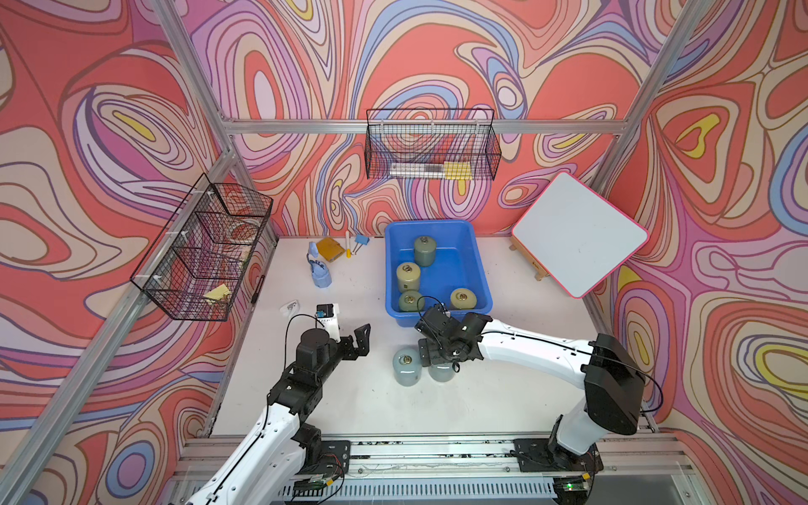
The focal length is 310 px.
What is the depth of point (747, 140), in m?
0.606
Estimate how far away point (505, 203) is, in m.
1.159
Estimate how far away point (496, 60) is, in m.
0.811
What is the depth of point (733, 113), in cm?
63.0
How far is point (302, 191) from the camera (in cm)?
110.4
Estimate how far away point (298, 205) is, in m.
1.150
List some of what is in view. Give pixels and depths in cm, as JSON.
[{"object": "yellow sponge in basket", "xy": [221, 291], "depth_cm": 72.4}, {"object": "wooden board easel", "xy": [540, 273], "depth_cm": 106.8}, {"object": "blue small clip", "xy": [361, 240], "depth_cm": 121.5}, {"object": "yellow box in basket", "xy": [453, 170], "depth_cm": 83.6}, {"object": "dark green tea canister", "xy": [425, 246], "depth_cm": 108.6}, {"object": "blue spray bottle", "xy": [320, 275], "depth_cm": 102.3}]
